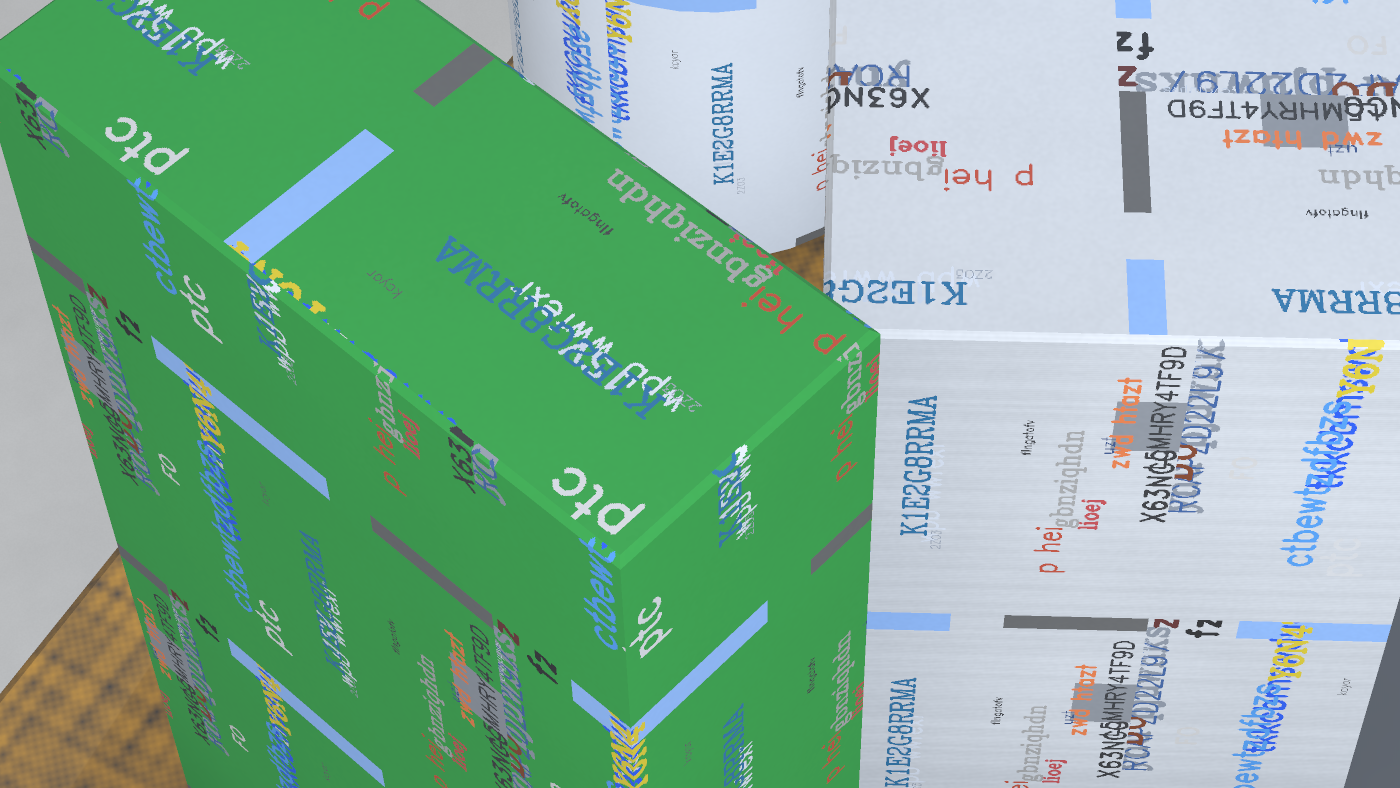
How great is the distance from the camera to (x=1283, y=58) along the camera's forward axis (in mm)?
406

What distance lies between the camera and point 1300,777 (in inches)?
18.27

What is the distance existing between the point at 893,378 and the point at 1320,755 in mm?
106

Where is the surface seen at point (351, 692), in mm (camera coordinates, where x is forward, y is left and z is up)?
(402, 41, -36)

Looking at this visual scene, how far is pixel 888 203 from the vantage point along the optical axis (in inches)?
15.52

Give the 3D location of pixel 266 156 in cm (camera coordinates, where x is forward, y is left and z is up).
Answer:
(34.6, 4.4, 2.4)

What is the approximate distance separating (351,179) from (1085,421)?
9.9 centimetres

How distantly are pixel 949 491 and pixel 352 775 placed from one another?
8.3 centimetres

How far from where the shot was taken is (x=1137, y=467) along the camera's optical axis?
1.323 feet

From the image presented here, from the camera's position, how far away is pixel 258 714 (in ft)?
1.431

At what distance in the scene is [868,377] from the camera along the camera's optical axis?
0.337 metres

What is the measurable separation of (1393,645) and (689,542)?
210 millimetres

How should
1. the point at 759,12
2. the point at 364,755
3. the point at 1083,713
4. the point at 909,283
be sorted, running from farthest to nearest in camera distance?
the point at 759,12 > the point at 1083,713 > the point at 364,755 > the point at 909,283

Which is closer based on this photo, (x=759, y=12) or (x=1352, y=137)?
(x=1352, y=137)

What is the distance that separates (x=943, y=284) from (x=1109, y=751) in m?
0.099

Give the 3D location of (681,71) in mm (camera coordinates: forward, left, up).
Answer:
(505, 3, 48)

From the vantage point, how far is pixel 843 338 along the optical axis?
1.087 feet

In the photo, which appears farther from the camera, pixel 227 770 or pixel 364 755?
pixel 227 770

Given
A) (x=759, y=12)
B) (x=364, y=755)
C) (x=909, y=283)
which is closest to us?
(x=909, y=283)

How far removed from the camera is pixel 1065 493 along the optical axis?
40.9 cm

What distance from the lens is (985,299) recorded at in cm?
38.6

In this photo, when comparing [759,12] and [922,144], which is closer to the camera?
[922,144]

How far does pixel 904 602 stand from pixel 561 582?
0.355 ft
